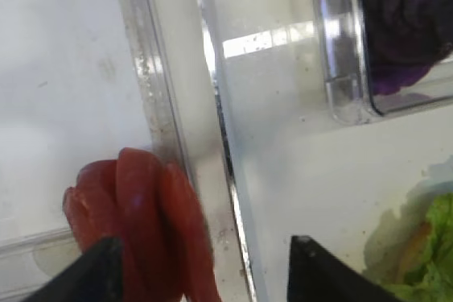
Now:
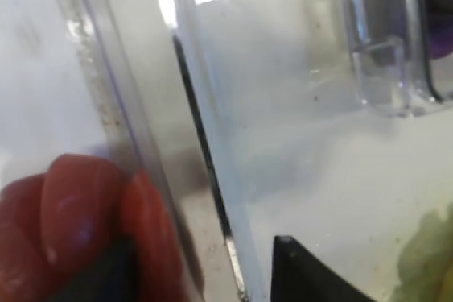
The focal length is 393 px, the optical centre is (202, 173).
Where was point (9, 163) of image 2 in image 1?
[79, 155]
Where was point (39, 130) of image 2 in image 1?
[105, 133]
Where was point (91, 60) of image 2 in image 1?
[148, 85]
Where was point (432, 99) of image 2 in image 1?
[376, 113]
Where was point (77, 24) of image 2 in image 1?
[142, 60]
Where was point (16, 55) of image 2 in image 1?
[96, 78]
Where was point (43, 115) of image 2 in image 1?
[109, 122]
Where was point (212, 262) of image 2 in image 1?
[223, 243]
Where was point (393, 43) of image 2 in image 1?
[350, 77]
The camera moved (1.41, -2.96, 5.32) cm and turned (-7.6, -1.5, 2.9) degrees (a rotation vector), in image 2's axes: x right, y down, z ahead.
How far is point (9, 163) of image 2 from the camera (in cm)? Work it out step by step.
In image 1: (79, 155)
Lens distortion: small
With the camera's turn undone = (79, 155) rotated by (7.6, 1.5, -2.9) degrees = (87, 109)
Parallax in x = 87 − 9 = 78 px
Pixels from centre = 87 − 202 = -115 px
Depth = (focal length × move right − pixels from centre × move ahead) / parallax = (393 × 1.41 − (-115) × 5.32) / 78 = (554.13 − (-611.8)) / 78 = 1165.93 / 78 = 14.9 cm
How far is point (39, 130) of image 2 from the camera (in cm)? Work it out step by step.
In image 1: (105, 133)
Lens distortion: small
With the camera's turn undone = (105, 133) rotated by (7.6, 1.5, -2.9) degrees = (111, 85)
Parallax in x = 111 − 39 = 72 px
Pixels from centre = 111 − 202 = -91 px
Depth = (focal length × move right − pixels from centre × move ahead) / parallax = (393 × 1.41 − (-91) × 5.32) / 72 = (554.13 − (-484.12)) / 72 = 1038.25 / 72 = 14.4 cm
